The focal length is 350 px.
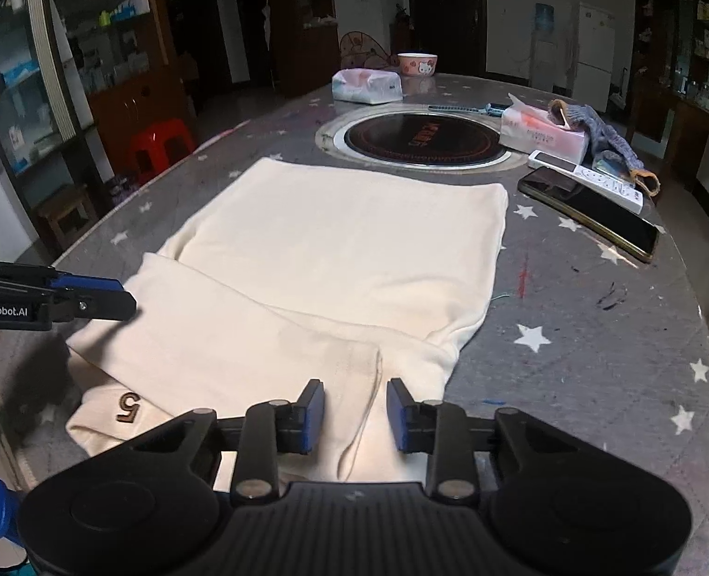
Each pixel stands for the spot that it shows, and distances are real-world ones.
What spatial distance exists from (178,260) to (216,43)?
506.0 centimetres

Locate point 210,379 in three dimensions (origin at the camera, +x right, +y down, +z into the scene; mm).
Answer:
(-71, 45, 155)

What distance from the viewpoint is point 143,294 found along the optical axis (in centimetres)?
21.7

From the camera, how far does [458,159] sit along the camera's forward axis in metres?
0.40

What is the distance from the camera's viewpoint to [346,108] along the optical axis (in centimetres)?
58.4

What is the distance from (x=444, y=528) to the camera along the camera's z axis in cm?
4.4

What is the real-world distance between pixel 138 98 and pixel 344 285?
2212 millimetres

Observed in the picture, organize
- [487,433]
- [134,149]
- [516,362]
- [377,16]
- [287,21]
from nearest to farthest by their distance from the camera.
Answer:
1. [487,433]
2. [516,362]
3. [134,149]
4. [287,21]
5. [377,16]

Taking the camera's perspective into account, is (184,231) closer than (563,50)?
Yes

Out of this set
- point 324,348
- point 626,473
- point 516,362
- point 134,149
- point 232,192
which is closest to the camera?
point 626,473

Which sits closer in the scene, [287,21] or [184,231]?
[184,231]

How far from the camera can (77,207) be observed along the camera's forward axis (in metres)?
1.17

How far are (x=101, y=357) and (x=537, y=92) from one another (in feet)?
3.38

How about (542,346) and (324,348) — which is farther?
(542,346)

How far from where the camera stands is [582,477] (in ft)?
0.16

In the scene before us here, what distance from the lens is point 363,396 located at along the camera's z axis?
0.477 ft

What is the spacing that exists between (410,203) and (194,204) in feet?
0.79

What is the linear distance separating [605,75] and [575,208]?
4.43 meters

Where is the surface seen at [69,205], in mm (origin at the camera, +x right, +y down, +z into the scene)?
(-1266, -388, 1118)

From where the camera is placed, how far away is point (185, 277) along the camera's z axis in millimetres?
228

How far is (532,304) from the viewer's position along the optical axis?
8.48 inches

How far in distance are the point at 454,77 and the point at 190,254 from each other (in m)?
0.88

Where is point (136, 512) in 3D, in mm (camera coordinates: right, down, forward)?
(-38, 38, 41)
